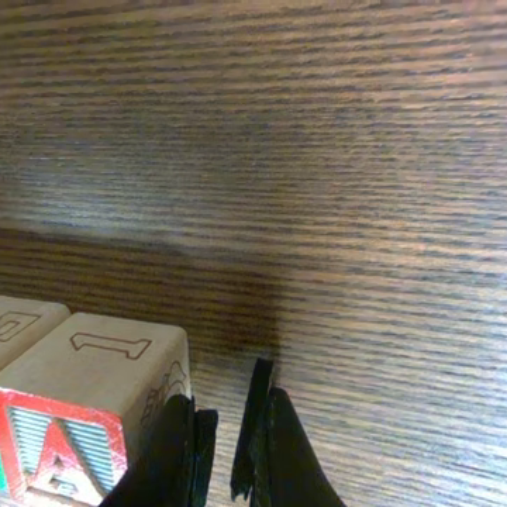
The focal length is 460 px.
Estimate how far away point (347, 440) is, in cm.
9.8
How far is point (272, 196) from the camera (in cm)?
8.6
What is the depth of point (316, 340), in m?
0.093
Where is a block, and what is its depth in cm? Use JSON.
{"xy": [78, 396], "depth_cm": 8.1}
